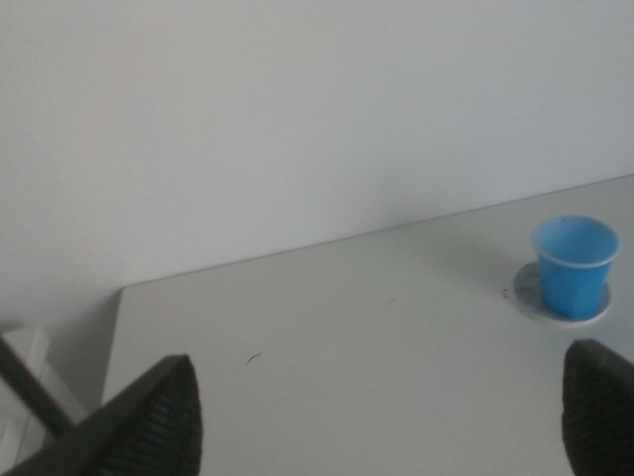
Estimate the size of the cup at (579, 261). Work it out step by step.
Real size ≈ 9.5 cm
Edges: (572, 216), (588, 318)
Size in pixels = √((588 - 572)² + (318 - 216)²) = 103 px
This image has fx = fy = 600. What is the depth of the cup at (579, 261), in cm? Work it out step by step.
Depth = focal length · real size / size in pixels = 600 · 9.5 / 103 = 55.3 cm
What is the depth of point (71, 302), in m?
0.685
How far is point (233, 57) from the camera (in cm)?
54.9
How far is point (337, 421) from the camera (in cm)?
50.9
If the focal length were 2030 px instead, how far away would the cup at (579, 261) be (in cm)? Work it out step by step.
Depth = focal length · real size / size in pixels = 2030 · 9.5 / 103 = 187.2 cm
